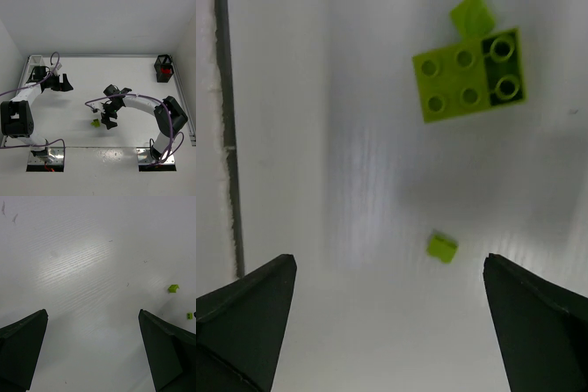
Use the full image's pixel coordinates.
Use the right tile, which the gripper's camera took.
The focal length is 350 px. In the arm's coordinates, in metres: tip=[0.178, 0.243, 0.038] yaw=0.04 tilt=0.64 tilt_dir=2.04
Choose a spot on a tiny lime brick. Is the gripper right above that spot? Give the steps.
Tiny lime brick: pixel (441, 247)
Where the gripper would land: (418, 226)
Gap right in the image ≈ 0.015 m
Gap up in the image ≈ -0.010 m
Image right, in the arm's axes = (cos(yaw), sin(yaw)) = (cos(0.04), sin(0.04)) = (0.999, 0.040)
Image up, in the arm's axes = (-sin(yaw), cos(yaw)) = (-0.040, 0.999)
Move = gap right × image right + gap up × image up = 0.015 × (0.999, 0.040) + (-0.010) × (-0.040, 0.999) = (0.015, -0.009) m
Goal = tip + move = (0.178, 0.243) + (0.015, -0.009) = (0.193, 0.234) m
Distance to move = √(0.015² + (-0.009)²) = 0.017 m
Lined up (within 0.02 m)? 0.017 < 0.02, so yes
